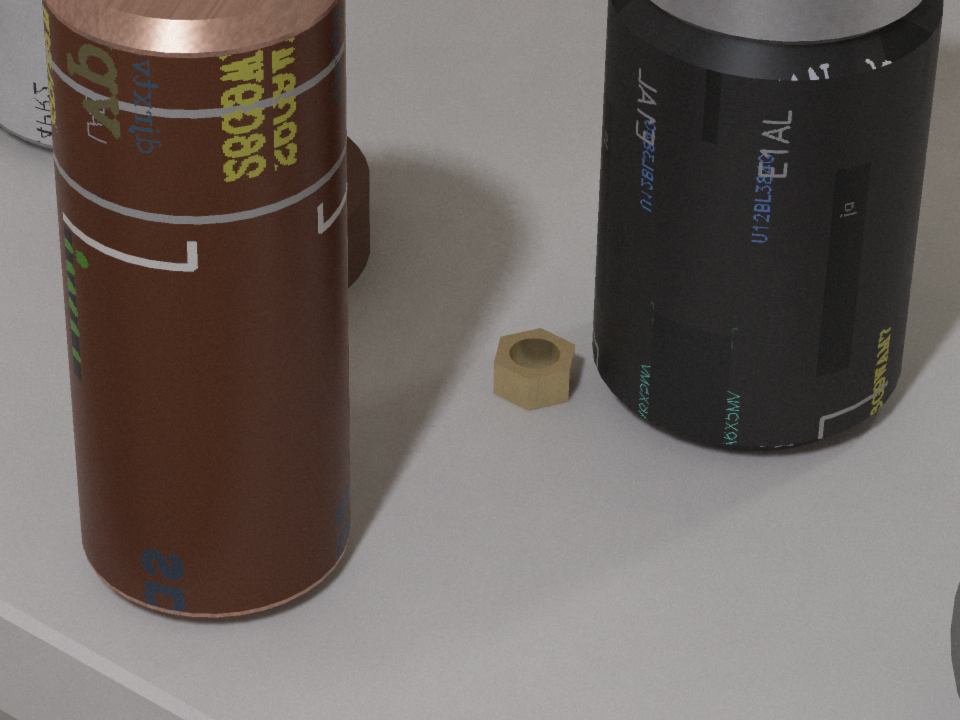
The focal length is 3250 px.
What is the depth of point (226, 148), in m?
0.560
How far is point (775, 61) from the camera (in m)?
0.613
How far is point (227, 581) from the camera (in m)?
0.618
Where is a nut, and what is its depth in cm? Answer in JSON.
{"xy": [534, 369], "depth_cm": 68.1}
